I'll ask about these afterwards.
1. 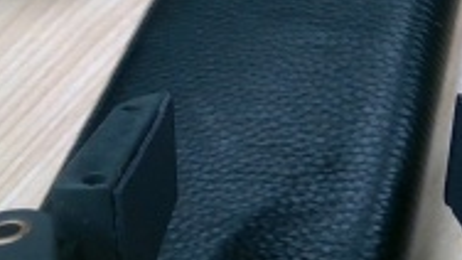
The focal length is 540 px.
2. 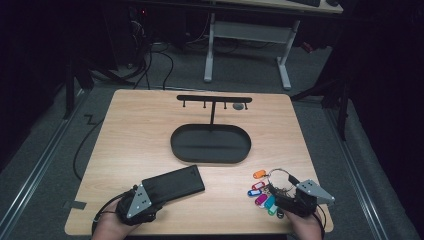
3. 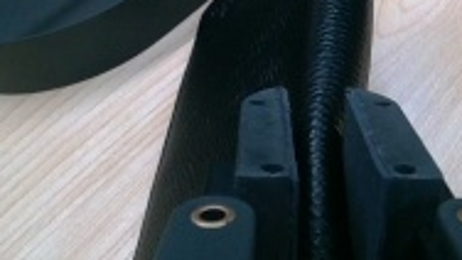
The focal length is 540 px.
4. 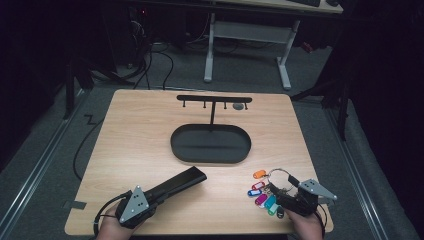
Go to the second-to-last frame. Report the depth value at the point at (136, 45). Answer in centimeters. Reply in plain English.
That's 25.6 cm.

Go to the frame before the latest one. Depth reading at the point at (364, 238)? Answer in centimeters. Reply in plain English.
The camera is 8.3 cm from the point at (364, 238).

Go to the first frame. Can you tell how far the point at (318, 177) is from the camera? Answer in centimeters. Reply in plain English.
The depth is 12.3 cm.

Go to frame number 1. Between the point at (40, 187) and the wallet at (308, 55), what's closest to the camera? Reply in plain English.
The wallet at (308, 55) sits closer.

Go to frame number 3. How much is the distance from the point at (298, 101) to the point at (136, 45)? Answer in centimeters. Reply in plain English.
It's about 15.0 cm.

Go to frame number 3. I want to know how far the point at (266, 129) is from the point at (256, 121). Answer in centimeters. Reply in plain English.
Close to 0.4 cm.

